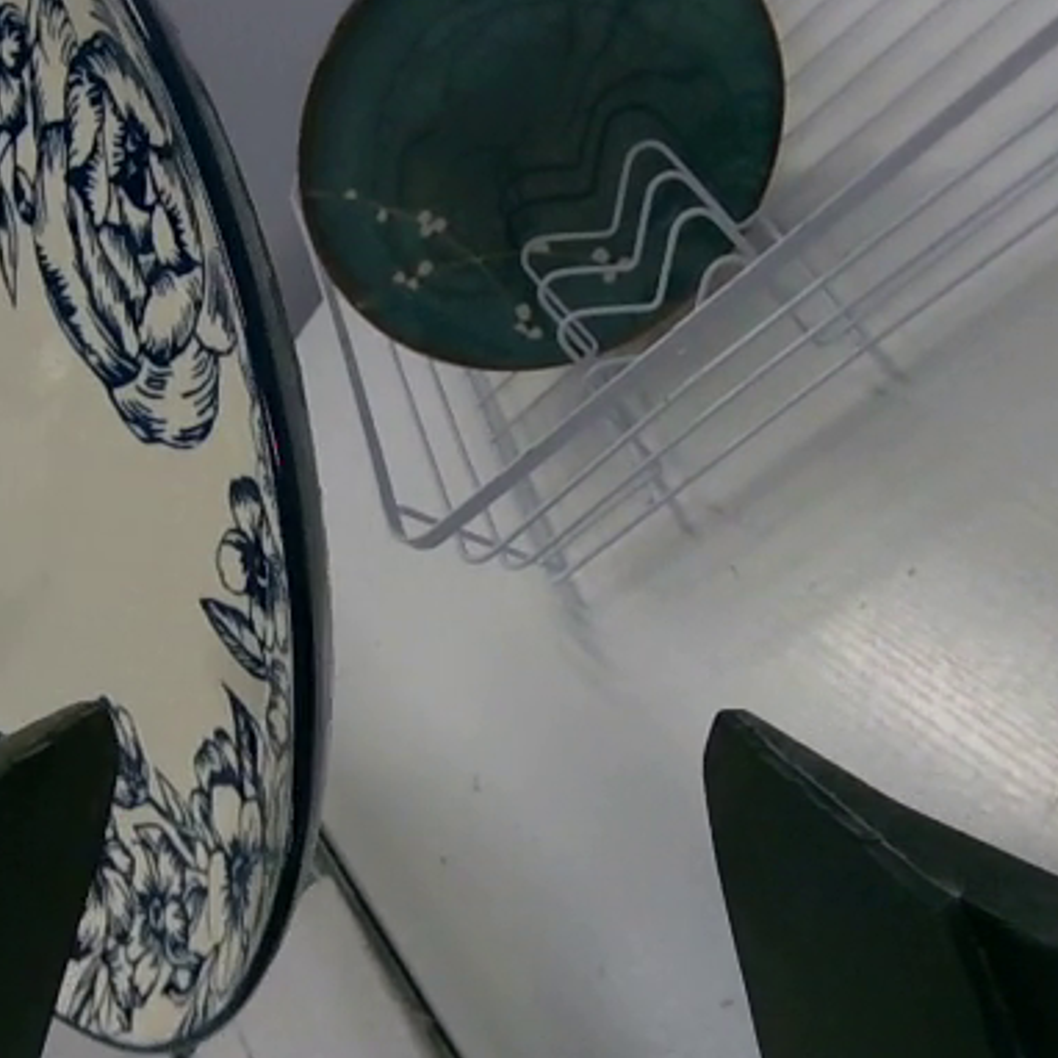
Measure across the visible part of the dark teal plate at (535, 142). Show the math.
True span ≈ 21.0 cm
Edge pixels: (300, 152), (776, 152)
Span in the image = 776 − 300 = 476 px
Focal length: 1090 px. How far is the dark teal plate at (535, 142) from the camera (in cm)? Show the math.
Depth = focal length × true span ÷ span in the image = 1090 × 21.0 ÷ 476 = 48.1 cm
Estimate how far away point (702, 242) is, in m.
0.51
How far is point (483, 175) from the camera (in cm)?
47.5
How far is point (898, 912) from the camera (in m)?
0.08
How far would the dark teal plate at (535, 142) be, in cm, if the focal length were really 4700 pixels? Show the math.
Depth = focal length × true span ÷ span in the image = 4700 × 21.0 ÷ 476 = 207.4 cm
